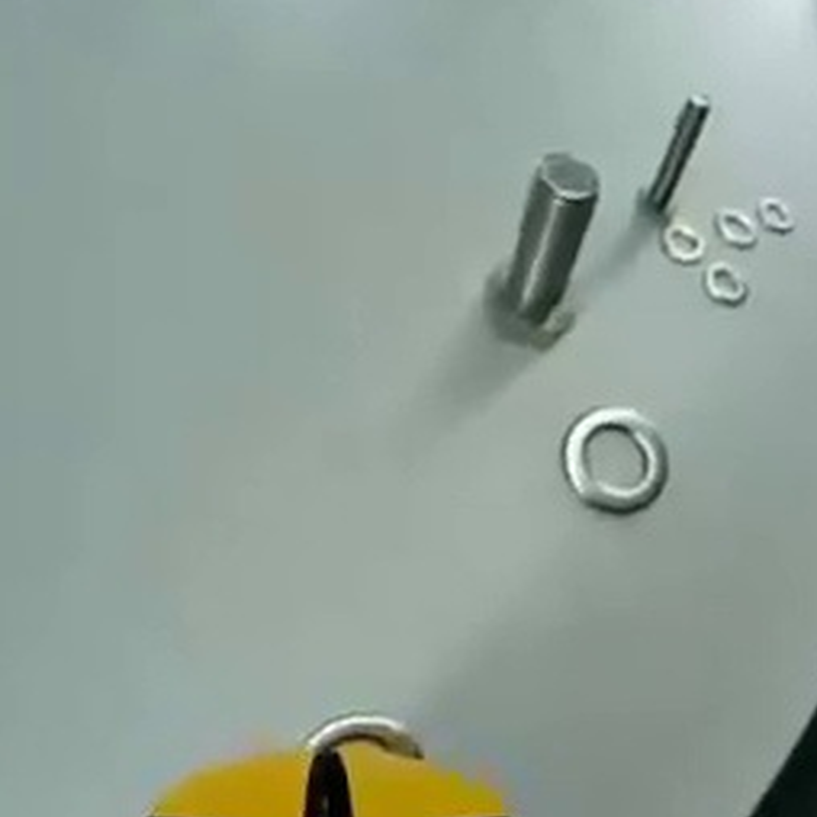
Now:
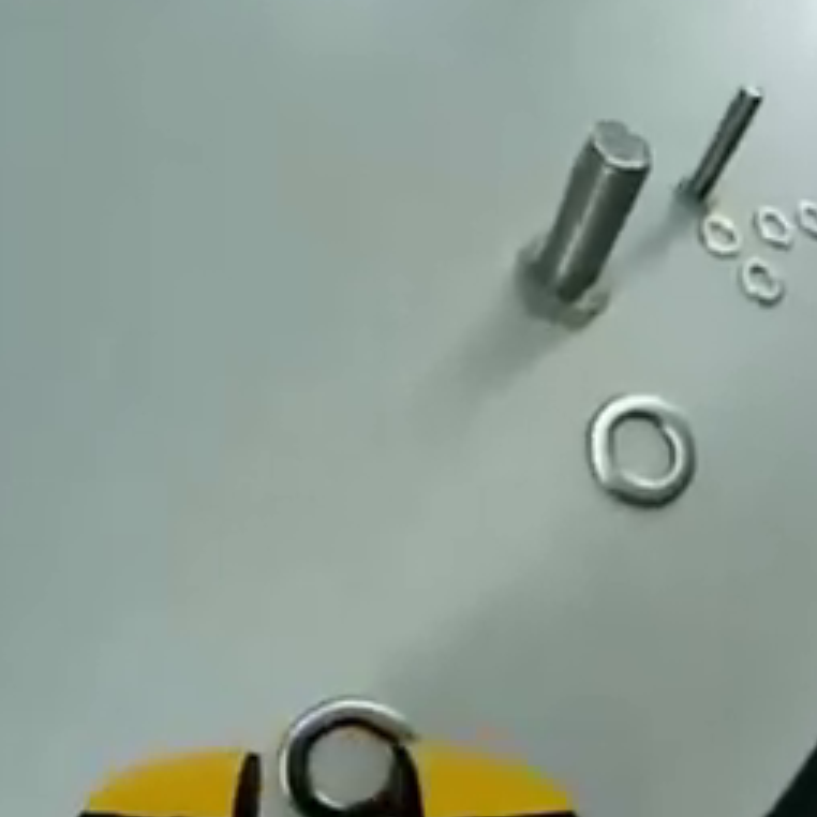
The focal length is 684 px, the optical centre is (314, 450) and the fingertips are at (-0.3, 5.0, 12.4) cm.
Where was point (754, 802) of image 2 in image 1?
[739, 805]
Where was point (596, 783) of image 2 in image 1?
[576, 795]
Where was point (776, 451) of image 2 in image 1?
[746, 452]
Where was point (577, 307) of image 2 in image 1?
[544, 328]
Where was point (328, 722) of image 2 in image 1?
[337, 738]
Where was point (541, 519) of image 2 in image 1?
[522, 537]
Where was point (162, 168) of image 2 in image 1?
[142, 220]
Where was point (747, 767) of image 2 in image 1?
[727, 768]
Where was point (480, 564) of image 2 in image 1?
[468, 584]
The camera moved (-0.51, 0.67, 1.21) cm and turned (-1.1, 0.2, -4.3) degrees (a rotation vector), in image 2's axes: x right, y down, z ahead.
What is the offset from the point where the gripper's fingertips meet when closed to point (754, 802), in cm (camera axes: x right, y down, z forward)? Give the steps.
In image 1: (739, 805)
Lens distortion: too large to triangulate
Estimated depth ≈ 15.2 cm
Right of the camera ≈ 13.1 cm
Down from the camera ≈ 10.5 cm
Offset = (right, down, depth) − fingertips = (13.1, 10.5, 15.2) − (-0.3, 5.0, 12.4) = (13.4, 5.5, 2.8) cm
Between the fingers? no
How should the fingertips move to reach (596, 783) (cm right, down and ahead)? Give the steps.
In image 1: (576, 795)
Lens distortion: too large to triangulate
Estimated depth ≈ 16.0 cm
Right of the camera ≈ 7.7 cm
Down from the camera ≈ 9.1 cm
Offset = (right, down, depth) − fingertips = (7.7, 9.1, 16.0) − (-0.3, 5.0, 12.4) = (8.0, 4.1, 3.6) cm
Between the fingers? no
